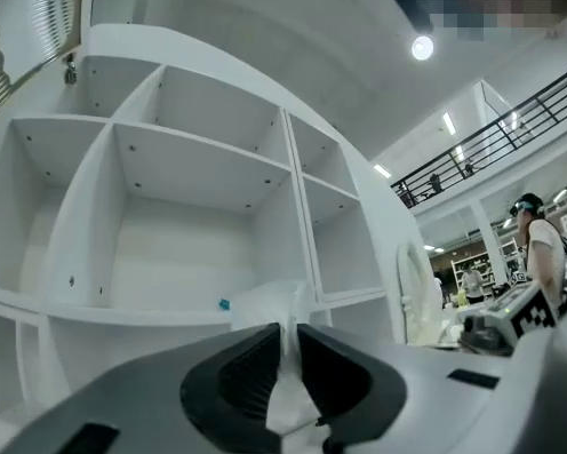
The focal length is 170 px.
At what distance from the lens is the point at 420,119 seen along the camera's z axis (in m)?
3.432

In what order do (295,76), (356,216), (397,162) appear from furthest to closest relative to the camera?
1. (397,162)
2. (295,76)
3. (356,216)

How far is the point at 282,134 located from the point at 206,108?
291 millimetres

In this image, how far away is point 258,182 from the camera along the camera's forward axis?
1.431ft

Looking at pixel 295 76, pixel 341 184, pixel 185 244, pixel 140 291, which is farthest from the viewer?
pixel 295 76

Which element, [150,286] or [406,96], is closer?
[150,286]

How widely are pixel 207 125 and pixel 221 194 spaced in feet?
1.047

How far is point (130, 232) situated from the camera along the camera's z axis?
361mm

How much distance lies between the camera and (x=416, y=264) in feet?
4.201

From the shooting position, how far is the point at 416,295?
110.3cm

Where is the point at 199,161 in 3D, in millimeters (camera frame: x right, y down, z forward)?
(-182, -143, 345)

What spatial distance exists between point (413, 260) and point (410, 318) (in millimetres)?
582

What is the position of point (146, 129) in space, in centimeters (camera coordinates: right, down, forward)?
(-24.9, -18.0, 24.7)

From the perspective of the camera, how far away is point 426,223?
307.5 centimetres

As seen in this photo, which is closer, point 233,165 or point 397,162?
point 233,165

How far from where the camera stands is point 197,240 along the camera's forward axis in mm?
456

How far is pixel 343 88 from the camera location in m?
3.239

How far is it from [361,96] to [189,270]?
15.813ft

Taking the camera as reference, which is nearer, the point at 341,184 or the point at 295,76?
the point at 341,184

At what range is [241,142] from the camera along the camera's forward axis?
0.652 metres

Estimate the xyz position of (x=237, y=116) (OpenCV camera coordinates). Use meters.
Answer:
(-0.165, -0.395, 0.549)

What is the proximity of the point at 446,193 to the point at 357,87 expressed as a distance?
2.989m

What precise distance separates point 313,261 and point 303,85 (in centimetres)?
431.3
